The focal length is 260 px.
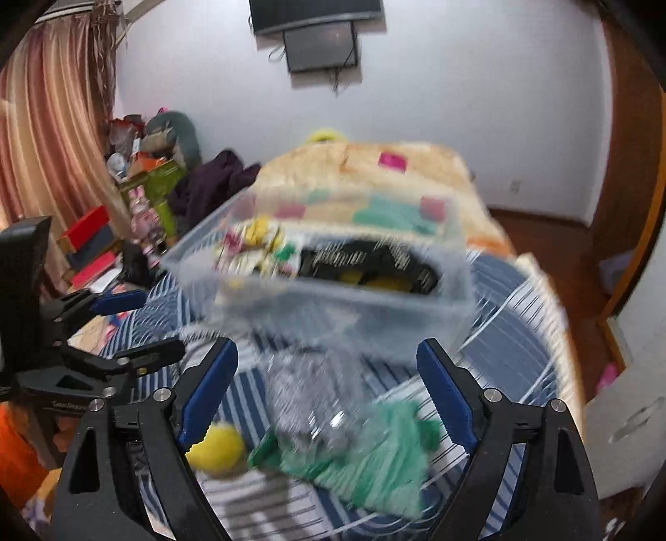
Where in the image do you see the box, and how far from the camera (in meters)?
(354, 308), 0.153 meters

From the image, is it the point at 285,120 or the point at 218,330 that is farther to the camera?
the point at 285,120

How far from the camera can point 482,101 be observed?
1.03 meters

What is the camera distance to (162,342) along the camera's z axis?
14.1 centimetres

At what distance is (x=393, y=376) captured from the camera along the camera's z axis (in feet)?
0.58

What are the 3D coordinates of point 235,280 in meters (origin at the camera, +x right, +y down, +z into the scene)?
(-0.062, 0.003, 0.171)

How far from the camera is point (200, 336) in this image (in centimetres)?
22.6

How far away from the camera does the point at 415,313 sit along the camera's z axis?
139 mm

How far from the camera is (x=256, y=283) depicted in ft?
0.54

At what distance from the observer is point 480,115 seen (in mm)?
1096

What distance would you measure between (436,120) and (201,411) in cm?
162.7

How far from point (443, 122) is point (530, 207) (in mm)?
901

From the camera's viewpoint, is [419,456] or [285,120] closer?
[419,456]

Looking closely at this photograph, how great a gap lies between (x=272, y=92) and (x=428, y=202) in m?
1.49

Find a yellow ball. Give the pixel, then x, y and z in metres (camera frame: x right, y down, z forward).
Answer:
[219, 450], at (-0.063, 0.102, 0.116)

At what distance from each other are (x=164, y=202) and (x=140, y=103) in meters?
1.34

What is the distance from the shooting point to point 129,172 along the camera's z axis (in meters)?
1.18

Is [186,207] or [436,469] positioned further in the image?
[186,207]

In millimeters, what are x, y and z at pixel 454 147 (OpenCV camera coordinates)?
(780, -782, 1275)
